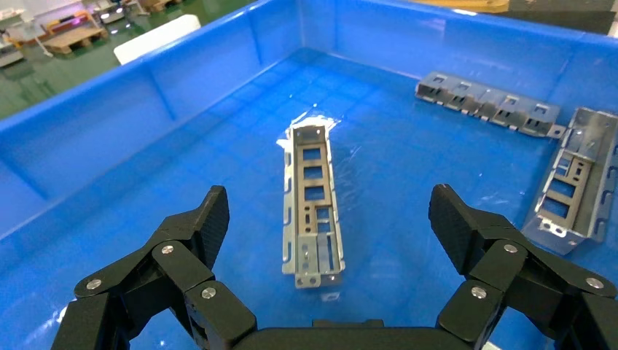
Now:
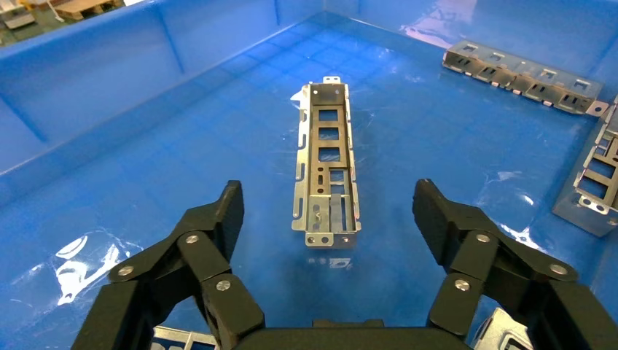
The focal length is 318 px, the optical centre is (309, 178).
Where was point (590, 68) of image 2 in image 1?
[549, 92]
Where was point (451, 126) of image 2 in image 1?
[426, 156]
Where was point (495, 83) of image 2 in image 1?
[464, 111]
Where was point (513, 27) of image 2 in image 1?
[476, 59]
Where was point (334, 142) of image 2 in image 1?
[319, 180]
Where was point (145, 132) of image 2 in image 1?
[141, 182]
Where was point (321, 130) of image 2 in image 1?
[305, 169]
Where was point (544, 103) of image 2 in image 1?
[510, 127]
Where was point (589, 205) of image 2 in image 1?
[549, 229]
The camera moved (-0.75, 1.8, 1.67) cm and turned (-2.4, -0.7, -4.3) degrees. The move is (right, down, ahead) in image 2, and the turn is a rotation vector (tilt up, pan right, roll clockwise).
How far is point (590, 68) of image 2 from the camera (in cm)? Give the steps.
Same point in image 1: (549, 92)
Lens distortion: small
Corrected for the turn = (549, 92) rotated by (2.4, 0.7, 4.3) degrees = (564, 96)
Parallax in y = 96 - 68 = 28 px
Pixels from centre = 96 - 178 = -82 px
Depth = (focal length * move down - pixels from centre * move ahead) / parallax = (318 * 1.8 - (-82) * 1.67) / 28 = (572.4 - (-136.94)) / 28 = 709.34 / 28 = 25.3 cm
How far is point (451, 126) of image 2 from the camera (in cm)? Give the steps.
Same point in image 1: (426, 156)
Lens distortion: small
Corrected for the turn = (426, 156) rotated by (2.4, 0.7, 4.3) degrees = (433, 152)
Parallax in y = 152 - 126 = 26 px
Pixels from centre = 152 - 178 = -26 px
Depth = (focal length * move down - pixels from centre * move ahead) / parallax = (318 * 1.8 - (-26) * 1.67) / 26 = (572.4 - (-43.42)) / 26 = 615.82 / 26 = 23.7 cm
